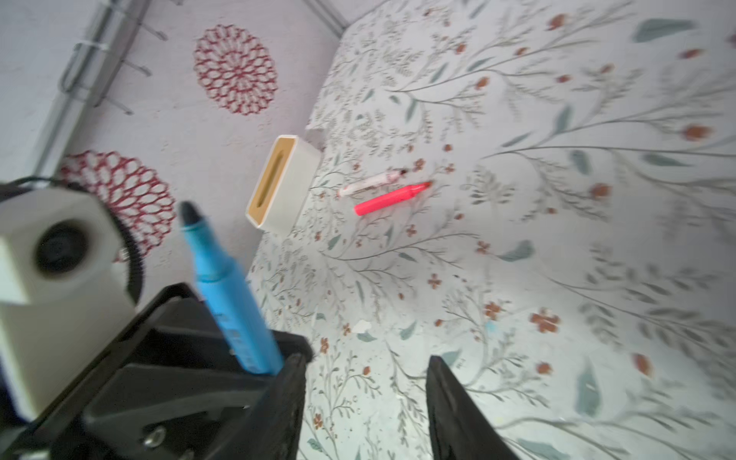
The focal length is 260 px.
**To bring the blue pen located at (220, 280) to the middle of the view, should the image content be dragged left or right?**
right

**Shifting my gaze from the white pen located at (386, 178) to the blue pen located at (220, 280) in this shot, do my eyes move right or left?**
left

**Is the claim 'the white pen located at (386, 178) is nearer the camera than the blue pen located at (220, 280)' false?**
yes

